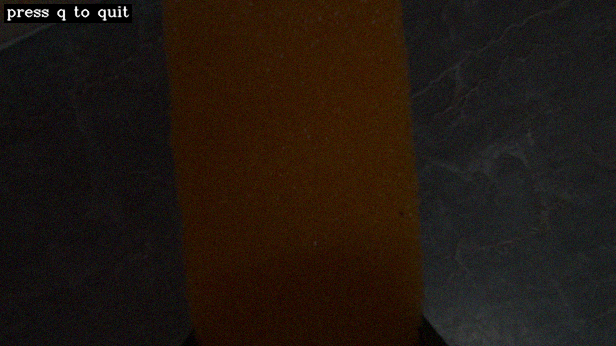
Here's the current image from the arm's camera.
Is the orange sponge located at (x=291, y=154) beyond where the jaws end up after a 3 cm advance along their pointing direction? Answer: nope
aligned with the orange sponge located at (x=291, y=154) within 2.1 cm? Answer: nope
